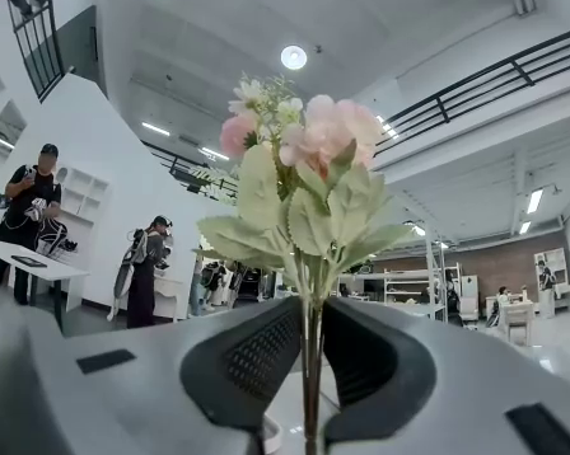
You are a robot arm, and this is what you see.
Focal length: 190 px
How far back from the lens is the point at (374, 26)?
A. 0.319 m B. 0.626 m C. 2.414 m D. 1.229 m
C. 2.414 m

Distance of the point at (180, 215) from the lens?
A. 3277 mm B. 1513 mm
A. 3277 mm

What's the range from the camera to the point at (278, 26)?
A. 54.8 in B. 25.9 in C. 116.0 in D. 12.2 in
C. 116.0 in

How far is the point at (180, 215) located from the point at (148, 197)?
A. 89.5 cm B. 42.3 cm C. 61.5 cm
C. 61.5 cm

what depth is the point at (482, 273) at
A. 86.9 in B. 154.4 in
B. 154.4 in

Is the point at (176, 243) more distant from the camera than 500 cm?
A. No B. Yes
A. No

